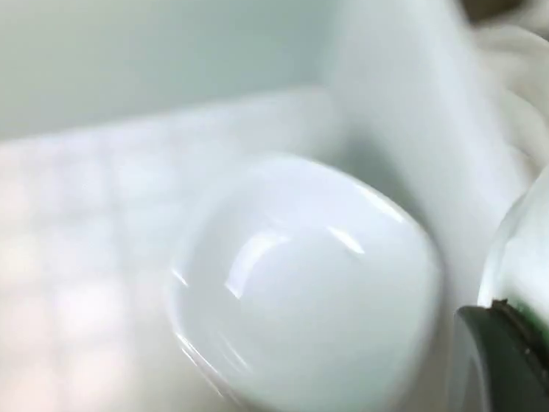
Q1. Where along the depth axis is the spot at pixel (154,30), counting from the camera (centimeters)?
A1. 39.6

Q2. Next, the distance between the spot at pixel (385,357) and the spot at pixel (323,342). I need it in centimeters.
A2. 3.1

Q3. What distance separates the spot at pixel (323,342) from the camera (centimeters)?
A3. 33.5

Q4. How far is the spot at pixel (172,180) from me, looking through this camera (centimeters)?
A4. 45.1

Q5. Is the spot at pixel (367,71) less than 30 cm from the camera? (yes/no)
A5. no

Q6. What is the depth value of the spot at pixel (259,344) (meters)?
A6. 0.333

